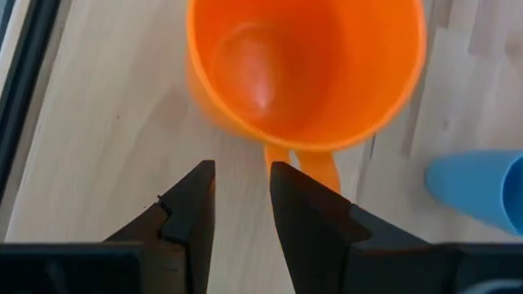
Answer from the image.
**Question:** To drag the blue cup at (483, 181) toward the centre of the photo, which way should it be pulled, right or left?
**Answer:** Left

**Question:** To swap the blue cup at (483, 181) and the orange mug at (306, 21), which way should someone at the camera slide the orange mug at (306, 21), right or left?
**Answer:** Right

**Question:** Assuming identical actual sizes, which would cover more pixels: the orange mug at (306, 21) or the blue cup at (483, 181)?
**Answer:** The orange mug

